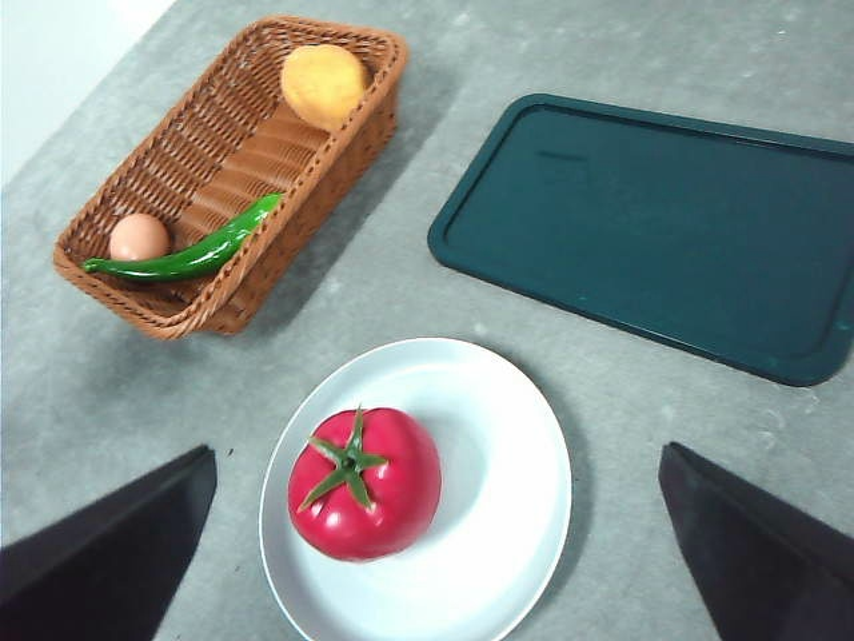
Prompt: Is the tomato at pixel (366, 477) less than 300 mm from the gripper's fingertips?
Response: yes

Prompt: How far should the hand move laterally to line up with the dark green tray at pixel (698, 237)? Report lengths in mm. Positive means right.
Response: 158

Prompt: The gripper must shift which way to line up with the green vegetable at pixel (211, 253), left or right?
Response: left

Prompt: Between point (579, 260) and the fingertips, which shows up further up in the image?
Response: point (579, 260)

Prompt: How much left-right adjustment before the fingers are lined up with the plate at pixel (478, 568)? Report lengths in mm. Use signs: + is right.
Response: 21

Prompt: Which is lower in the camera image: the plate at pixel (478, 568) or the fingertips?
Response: the plate at pixel (478, 568)

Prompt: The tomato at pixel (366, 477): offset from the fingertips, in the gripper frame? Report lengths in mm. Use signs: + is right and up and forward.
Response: (-36, -111, 148)

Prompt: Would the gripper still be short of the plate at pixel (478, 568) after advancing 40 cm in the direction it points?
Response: no

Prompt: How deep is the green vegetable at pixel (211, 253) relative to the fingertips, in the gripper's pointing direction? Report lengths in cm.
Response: 33.9

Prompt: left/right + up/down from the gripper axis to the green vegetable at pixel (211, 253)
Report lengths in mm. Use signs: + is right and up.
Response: (-171, -47)

